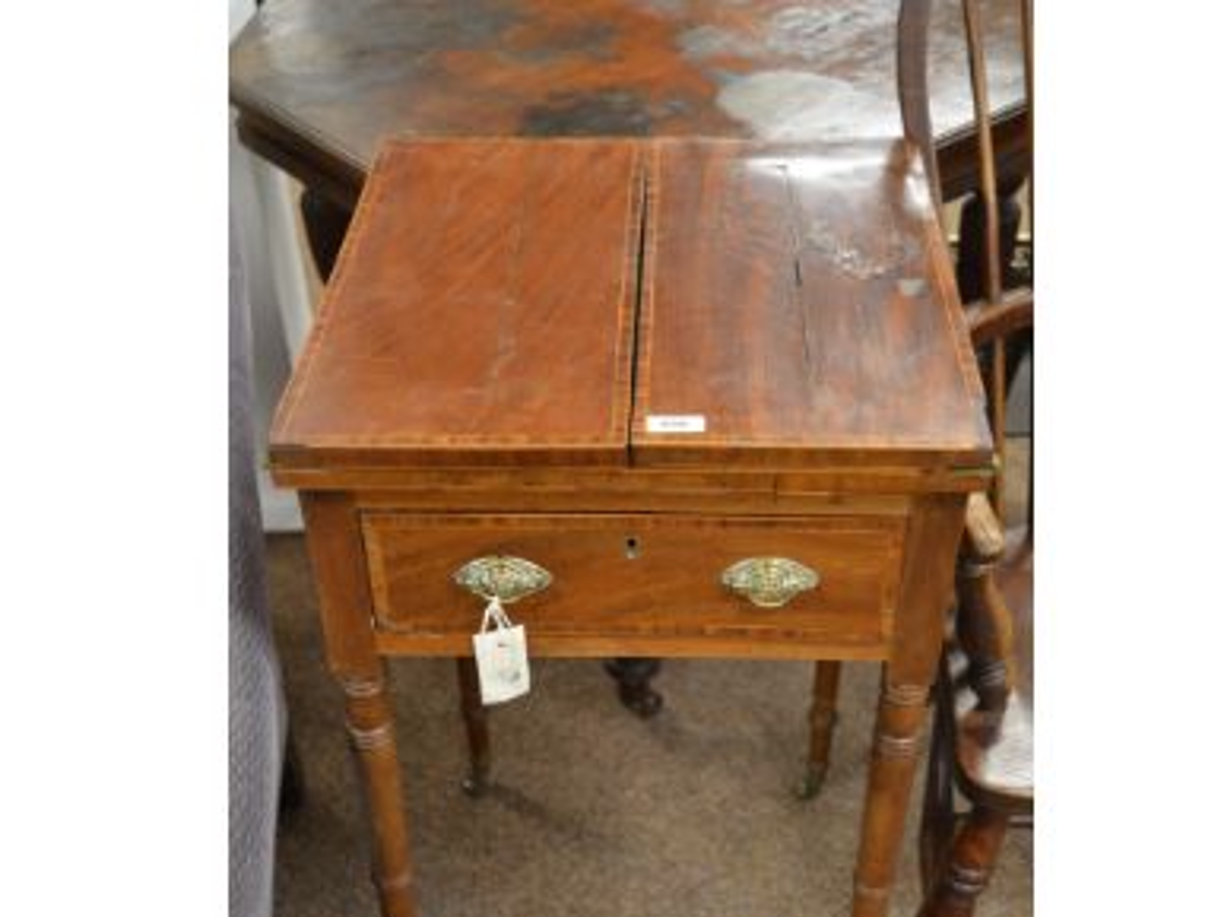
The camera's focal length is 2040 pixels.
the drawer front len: 0.43 m.
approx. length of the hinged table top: 0.54 m.
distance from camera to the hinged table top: 1.74 m.
